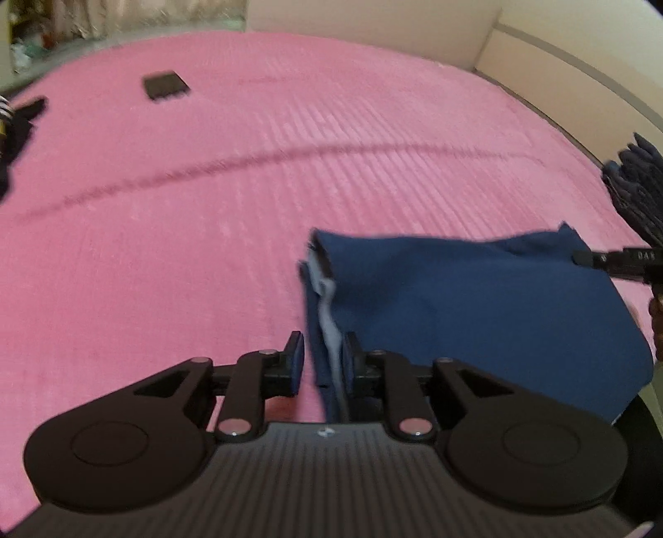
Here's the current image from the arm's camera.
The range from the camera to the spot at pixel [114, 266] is 21.2 cm.
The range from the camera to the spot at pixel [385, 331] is 19.0 cm.
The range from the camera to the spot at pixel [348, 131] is 40.7 cm.
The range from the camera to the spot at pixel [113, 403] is 6.4 cm.
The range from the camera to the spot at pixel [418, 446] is 5.8 cm.
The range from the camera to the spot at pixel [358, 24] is 116.8 cm.
